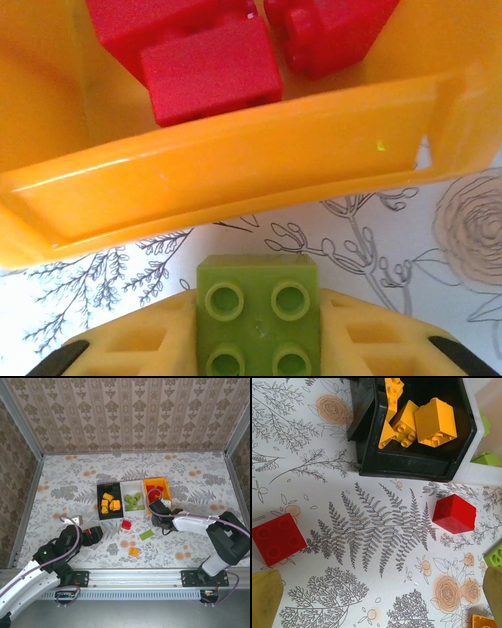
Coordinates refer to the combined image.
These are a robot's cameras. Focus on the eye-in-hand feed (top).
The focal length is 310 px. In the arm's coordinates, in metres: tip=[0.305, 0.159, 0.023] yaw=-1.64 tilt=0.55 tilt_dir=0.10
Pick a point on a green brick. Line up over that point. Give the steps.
Green brick: pixel (257, 314)
Going straight down, the gripper lands at: (257, 304)
Gap right in the picture ~ 0.002 m
Gap up in the picture ~ 0.002 m
Picture right, in the arm's axes = (cos(yaw), sin(yaw)) = (cos(-1.64), sin(-1.64)) = (-0.069, -0.998)
Picture up, in the arm's axes = (-sin(yaw), cos(yaw)) = (0.998, -0.069)
Move = gap right * picture right + gap up * picture up = 0.002 * (-0.069, -0.998) + 0.002 * (0.998, -0.069) = (0.002, -0.002) m
Target = tip + move = (0.305, 0.159) + (0.002, -0.002) = (0.307, 0.157) m
Distance to move = sqrt(0.002**2 + (-0.002)**2) = 0.003 m
Lined up already (within 0.02 m)? 0.003 < 0.02, so yes
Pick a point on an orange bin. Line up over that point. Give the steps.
Orange bin: pixel (236, 172)
Going straight down, the gripper lands at: (257, 304)
Gap right in the picture ~ -0.001 m
Gap up in the picture ~ 0.036 m
Picture right, in the arm's axes = (cos(yaw), sin(yaw)) = (cos(-1.64), sin(-1.64)) = (-0.069, -0.998)
Picture up, in the arm's axes = (-sin(yaw), cos(yaw)) = (0.998, -0.069)
Move = gap right * picture right + gap up * picture up = -0.001 * (-0.069, -0.998) + 0.036 * (0.998, -0.069) = (0.036, -0.001) m
Target = tip + move = (0.305, 0.159) + (0.036, -0.001) = (0.341, 0.158) m
Distance to move = sqrt(0.036**2 + (-0.001)**2) = 0.036 m
Lined up already (within 0.02 m)? 0.036 >= 0.02, so no
